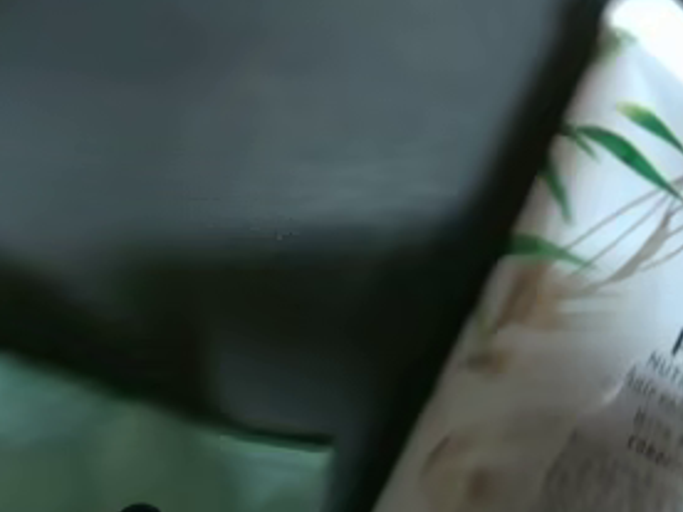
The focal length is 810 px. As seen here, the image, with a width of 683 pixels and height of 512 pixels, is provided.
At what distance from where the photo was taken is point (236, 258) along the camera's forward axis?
0.377ft

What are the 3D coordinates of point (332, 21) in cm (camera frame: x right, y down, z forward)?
(-0.1, -3.2, 11.1)

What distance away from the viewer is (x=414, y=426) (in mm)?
122

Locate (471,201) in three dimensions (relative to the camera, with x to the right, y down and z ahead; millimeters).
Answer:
(19, -8, 117)

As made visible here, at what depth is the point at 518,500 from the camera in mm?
107

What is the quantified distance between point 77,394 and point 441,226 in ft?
0.181

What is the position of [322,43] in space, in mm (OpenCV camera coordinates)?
(-2, -29, 111)

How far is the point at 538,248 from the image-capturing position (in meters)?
0.108

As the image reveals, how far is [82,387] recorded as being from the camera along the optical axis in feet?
0.377

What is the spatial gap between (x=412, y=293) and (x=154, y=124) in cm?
4.2

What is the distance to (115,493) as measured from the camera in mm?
113

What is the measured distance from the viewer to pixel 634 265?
107 millimetres

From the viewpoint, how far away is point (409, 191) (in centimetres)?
11.6

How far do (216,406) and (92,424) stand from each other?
0.016 m

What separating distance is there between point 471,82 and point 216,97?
0.116ft

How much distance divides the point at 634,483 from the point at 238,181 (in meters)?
0.069

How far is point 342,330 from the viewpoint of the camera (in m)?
0.118

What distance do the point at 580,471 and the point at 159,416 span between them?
0.194 ft
